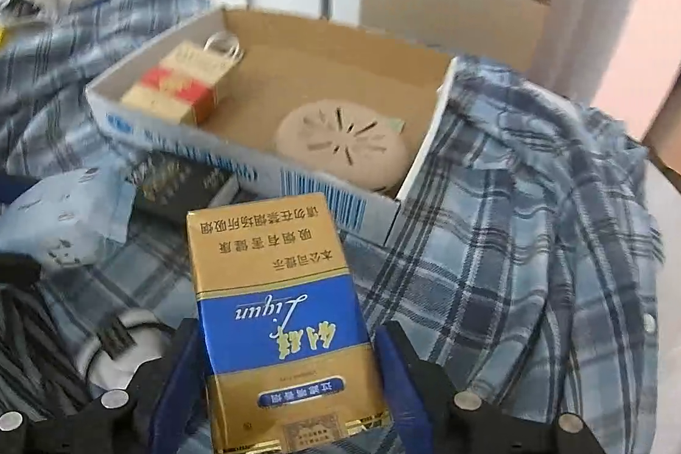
Tell me how wide the box seen at [293, 381] is. (in inches) -> About 2.0 inches across.
What depth does the camera see the round beige disc seen at [340, 139] at, in inches? -> Approximately 8.7 inches.
Please determine how far apart the round beige disc seen at [340, 139] and the blue checked shirt seen at [516, 271] are. (in inches) -> Around 5.3 inches.
Checking: how far is the box seen at [293, 381] from my camera right now, in inches? -> 4.1 inches or so.
How far into the scene is the blue checked shirt seen at [516, 271], counting from the camera, in inches? -> 7.5 inches from the camera.
